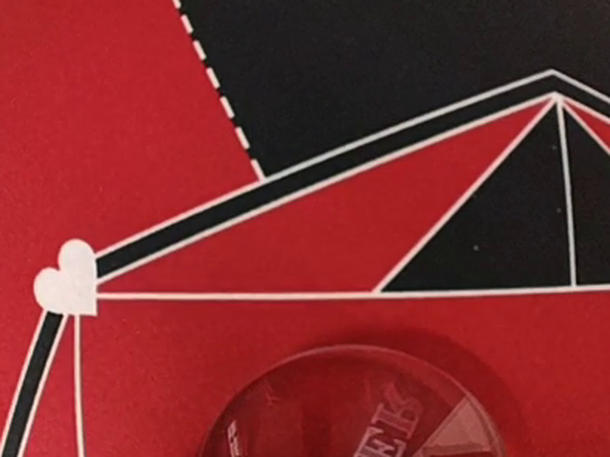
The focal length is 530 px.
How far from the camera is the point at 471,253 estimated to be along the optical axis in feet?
0.336

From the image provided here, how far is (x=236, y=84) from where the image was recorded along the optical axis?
109mm

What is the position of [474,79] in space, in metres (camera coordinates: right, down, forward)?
(0.036, -0.032, 0.108)

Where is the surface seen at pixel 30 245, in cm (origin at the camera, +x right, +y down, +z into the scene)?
(-5.9, 0.3, 10.5)

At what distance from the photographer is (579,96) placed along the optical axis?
107 mm

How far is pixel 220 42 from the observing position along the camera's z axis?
0.111 meters

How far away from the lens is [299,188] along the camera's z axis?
4.14 inches

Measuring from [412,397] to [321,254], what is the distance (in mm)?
32

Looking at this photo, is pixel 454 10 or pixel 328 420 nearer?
pixel 328 420

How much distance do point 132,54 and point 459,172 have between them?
0.246ft

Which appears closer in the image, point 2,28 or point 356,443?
point 356,443

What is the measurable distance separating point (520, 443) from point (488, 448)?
0.057 ft

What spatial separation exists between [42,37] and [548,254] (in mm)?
124

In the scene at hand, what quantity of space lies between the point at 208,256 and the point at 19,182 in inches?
1.86

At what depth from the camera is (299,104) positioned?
4.25 inches

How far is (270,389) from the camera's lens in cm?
9.0

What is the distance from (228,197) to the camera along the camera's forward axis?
105 millimetres

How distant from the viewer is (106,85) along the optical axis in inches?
4.32

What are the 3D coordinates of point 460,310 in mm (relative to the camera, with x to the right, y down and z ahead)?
(30, 16, 101)
